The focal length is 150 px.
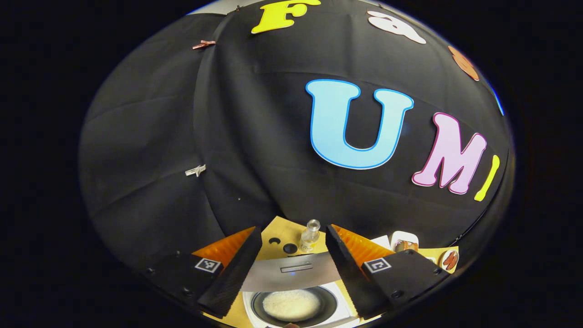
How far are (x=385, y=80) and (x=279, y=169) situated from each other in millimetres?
518

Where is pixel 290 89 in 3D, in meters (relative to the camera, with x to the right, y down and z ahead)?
(-0.007, -0.300, 0.428)

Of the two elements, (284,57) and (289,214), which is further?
(289,214)

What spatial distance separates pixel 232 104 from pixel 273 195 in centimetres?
47.4

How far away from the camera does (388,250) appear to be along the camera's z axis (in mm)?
82

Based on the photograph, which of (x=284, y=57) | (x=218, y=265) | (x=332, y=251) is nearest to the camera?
(x=218, y=265)

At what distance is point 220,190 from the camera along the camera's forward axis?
2.312 ft

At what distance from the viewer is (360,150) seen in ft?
1.400

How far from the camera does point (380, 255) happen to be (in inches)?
3.03

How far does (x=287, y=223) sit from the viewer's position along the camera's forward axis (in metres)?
0.634

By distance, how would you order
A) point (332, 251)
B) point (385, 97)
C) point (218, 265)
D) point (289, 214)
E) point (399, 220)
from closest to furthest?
point (218, 265)
point (332, 251)
point (385, 97)
point (399, 220)
point (289, 214)

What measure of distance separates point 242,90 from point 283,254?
74.7 centimetres

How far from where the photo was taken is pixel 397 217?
0.454 metres

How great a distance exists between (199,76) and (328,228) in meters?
0.770

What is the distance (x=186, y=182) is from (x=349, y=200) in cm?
73.6

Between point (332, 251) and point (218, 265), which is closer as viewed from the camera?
point (218, 265)

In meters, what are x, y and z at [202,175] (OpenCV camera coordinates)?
(-0.460, 0.046, 0.639)

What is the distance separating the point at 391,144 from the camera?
14.83 inches

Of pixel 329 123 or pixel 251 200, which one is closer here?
pixel 329 123

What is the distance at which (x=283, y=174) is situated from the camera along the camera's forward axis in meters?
0.563

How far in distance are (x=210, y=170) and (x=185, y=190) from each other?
0.184 metres

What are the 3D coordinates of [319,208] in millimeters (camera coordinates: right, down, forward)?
(110, 190, 572)

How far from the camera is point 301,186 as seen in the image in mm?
560
